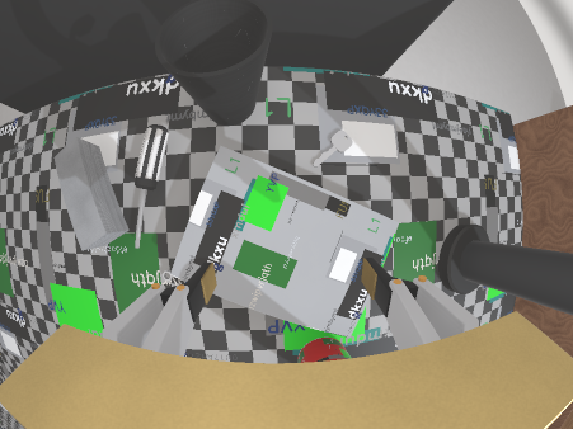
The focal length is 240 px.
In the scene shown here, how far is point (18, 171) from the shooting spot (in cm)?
18.7

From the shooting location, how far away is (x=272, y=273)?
0.650 feet

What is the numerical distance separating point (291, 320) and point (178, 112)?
0.230 metres

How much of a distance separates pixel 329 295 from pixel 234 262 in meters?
0.088

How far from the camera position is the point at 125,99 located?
0.680ft

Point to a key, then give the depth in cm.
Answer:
[337,146], 22.9 cm

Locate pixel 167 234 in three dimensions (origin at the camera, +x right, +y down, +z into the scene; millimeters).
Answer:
(-117, 20, 216)

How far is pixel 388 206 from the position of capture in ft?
0.783

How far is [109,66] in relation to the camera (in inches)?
20.54

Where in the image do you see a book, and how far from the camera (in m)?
(282, 244), 0.199 m

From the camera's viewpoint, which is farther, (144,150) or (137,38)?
(137,38)

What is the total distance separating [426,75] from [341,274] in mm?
1669

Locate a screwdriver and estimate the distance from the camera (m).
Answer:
[149,166], 0.191 m

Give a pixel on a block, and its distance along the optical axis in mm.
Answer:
(89, 194), 167 mm

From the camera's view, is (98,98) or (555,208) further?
(555,208)

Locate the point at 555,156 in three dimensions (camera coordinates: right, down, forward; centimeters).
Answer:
(50.7, -10.0, 23.6)

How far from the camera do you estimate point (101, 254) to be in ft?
0.681

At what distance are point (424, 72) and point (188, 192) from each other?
170.6 cm

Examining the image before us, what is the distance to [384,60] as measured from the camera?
2.044ft

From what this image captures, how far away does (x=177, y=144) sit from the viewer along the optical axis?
0.216m

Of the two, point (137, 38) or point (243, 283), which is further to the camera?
point (137, 38)
